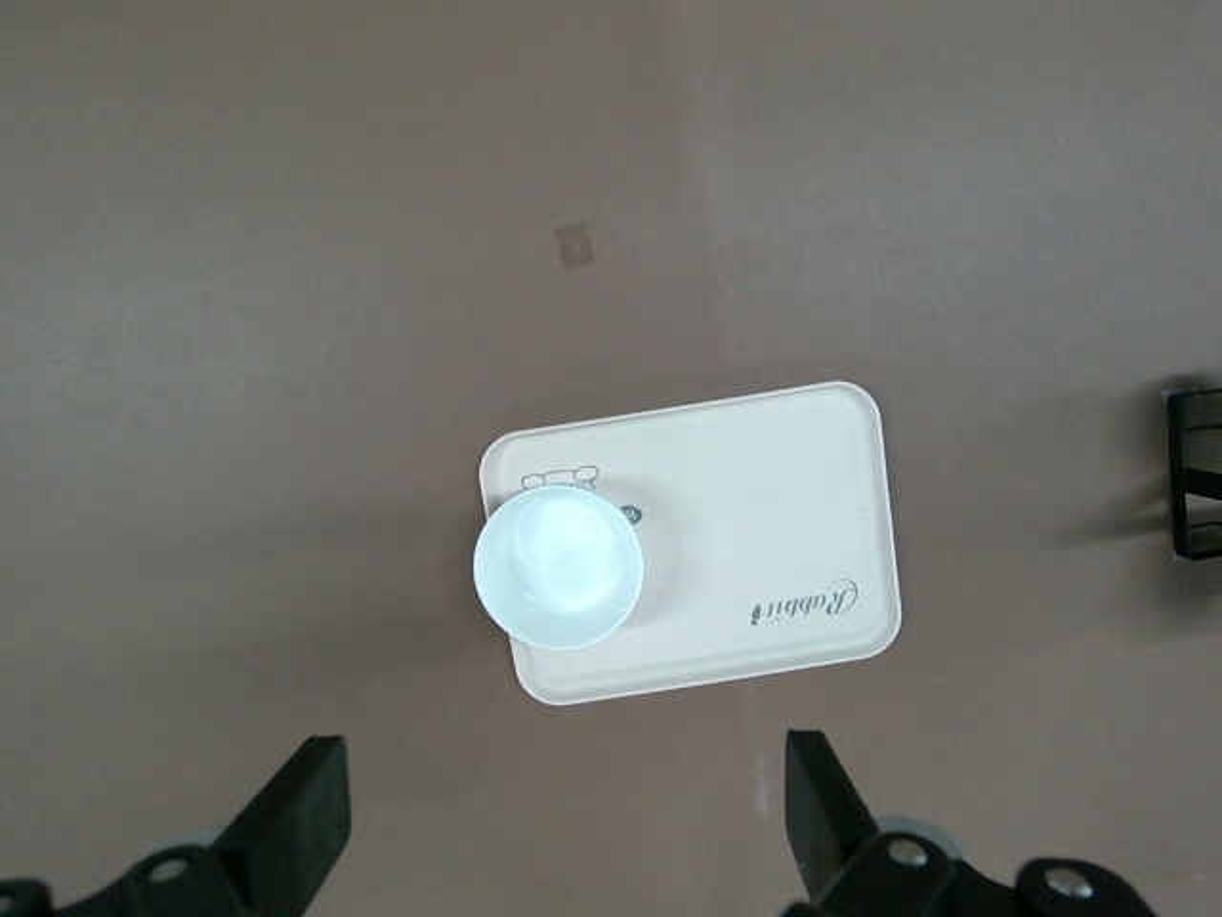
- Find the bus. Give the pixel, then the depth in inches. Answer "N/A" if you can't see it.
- N/A
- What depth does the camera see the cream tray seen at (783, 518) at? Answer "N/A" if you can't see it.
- 22.5 inches, roughly.
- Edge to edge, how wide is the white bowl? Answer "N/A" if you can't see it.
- Best guess: 4.7 inches.
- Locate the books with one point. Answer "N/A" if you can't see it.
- N/A
